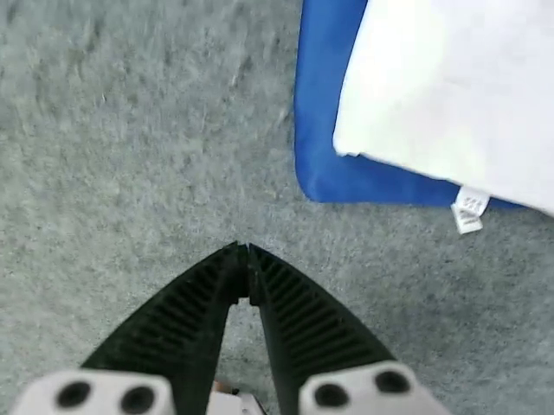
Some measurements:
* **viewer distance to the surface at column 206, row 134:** 23.5 cm
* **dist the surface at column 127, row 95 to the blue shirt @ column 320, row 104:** 11.2 cm
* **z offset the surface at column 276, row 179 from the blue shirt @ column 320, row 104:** 3.3 cm
